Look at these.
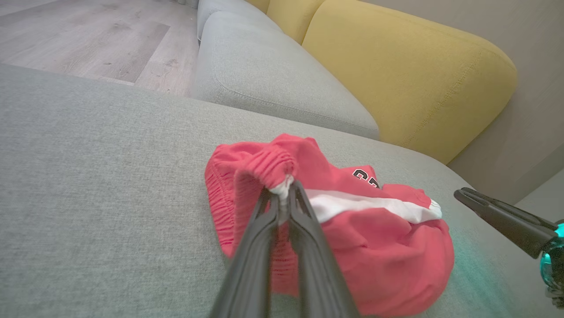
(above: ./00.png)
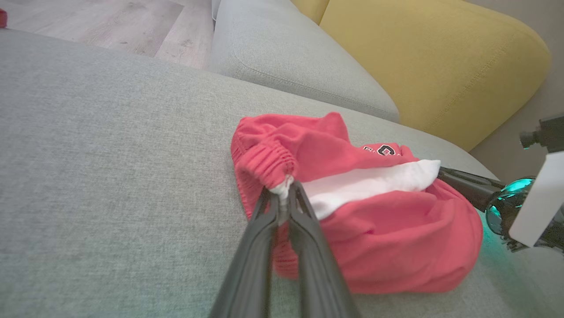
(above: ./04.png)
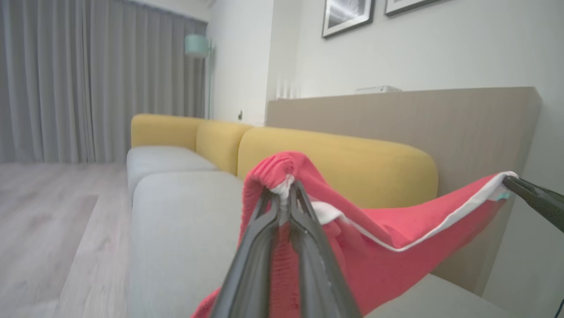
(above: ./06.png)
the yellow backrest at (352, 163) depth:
0.73m.
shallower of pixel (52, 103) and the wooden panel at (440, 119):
The wooden panel at (440, 119).
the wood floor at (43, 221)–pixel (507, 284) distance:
2.40m.
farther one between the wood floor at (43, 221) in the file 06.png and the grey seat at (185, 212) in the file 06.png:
The wood floor.
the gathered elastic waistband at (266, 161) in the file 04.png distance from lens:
0.10m.
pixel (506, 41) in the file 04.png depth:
0.51m.
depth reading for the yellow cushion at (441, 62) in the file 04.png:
0.63m.
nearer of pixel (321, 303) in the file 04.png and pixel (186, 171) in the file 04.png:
Pixel (321, 303) in the file 04.png.
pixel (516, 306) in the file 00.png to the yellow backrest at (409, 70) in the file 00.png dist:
0.68m.
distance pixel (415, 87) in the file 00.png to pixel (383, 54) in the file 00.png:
0.22m.
